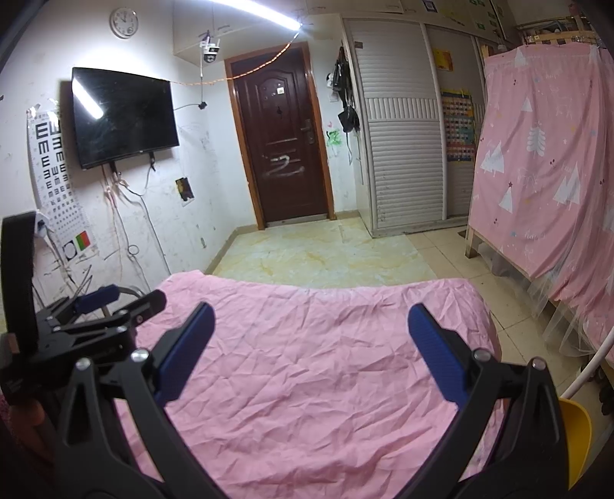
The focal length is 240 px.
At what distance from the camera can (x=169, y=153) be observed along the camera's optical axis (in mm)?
1476

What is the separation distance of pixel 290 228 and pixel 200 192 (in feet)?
3.492

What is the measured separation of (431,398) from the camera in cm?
16.4

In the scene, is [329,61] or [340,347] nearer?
[340,347]

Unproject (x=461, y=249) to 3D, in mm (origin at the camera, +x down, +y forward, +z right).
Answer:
(58, 1666, 1231)

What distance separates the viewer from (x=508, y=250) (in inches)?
41.17

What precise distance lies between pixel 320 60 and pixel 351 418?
8.776ft

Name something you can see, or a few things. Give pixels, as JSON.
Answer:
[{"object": "yellow bin", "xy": [573, 434]}]

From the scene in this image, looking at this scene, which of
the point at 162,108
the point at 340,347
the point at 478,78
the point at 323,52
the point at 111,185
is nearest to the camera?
the point at 340,347

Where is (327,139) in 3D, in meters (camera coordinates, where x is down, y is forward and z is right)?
(-1.068, 2.308, 0.170)

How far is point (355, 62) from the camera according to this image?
1.454 metres

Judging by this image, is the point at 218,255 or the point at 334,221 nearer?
the point at 218,255

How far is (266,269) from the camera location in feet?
6.313

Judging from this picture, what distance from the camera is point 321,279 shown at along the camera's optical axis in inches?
66.06

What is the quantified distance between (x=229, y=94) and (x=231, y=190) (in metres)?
1.105

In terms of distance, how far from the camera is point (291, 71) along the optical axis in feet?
6.614

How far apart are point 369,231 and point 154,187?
1.852 meters

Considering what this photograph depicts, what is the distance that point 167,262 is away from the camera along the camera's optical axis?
4.496 ft
